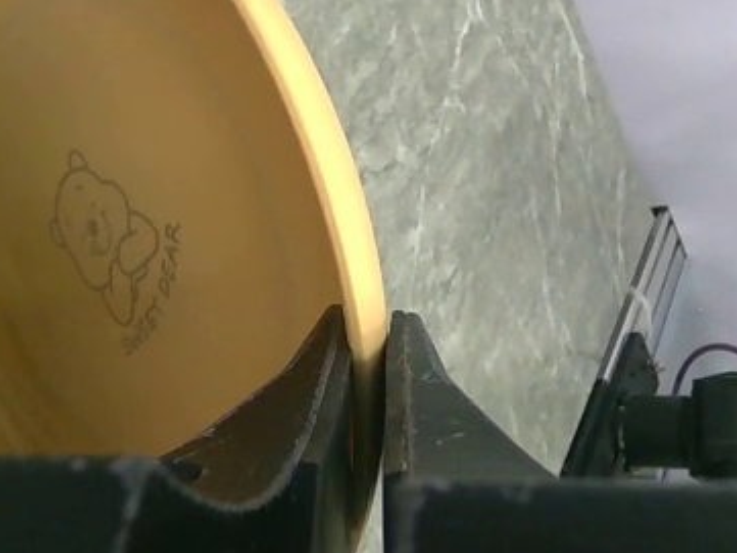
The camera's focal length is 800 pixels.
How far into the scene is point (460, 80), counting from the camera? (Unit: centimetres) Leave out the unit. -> 57
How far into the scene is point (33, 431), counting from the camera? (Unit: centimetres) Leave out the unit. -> 22
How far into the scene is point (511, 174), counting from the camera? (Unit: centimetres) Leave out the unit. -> 62
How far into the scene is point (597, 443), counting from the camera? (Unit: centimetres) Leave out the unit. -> 67
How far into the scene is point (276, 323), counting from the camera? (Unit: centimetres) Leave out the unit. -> 16
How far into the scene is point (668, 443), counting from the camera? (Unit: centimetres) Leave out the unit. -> 66
